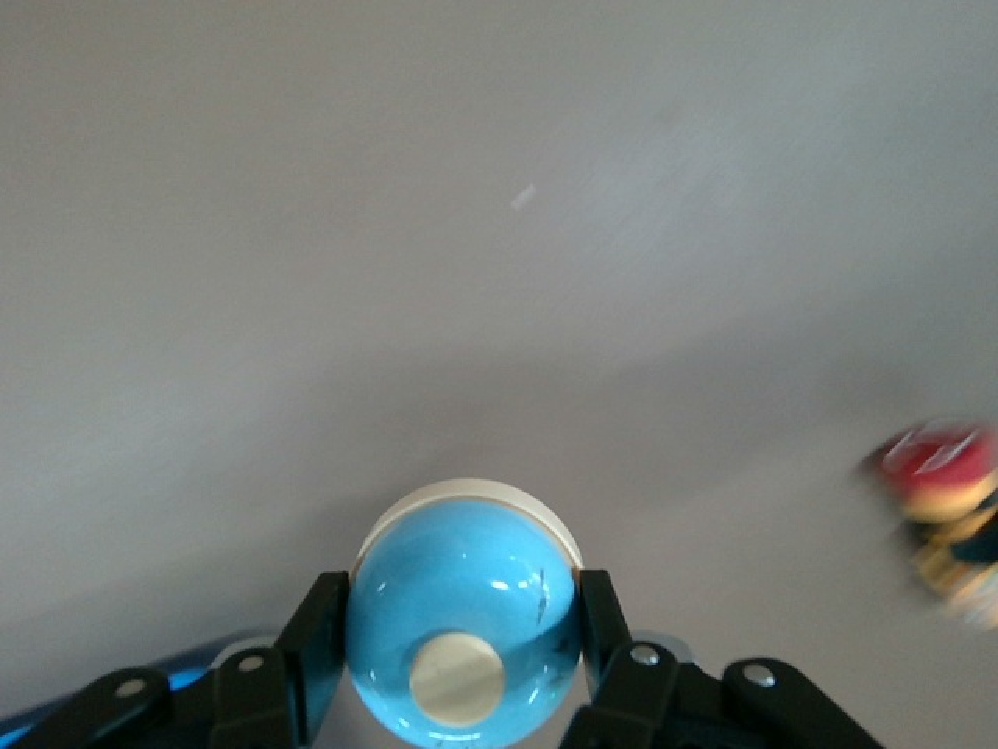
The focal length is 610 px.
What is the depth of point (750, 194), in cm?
26.2
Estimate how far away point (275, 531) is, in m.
0.289
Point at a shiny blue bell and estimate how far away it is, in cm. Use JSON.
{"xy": [462, 617], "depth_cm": 12.5}
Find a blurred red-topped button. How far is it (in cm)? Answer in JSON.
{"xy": [942, 500], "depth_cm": 24.3}
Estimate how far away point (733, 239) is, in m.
0.264
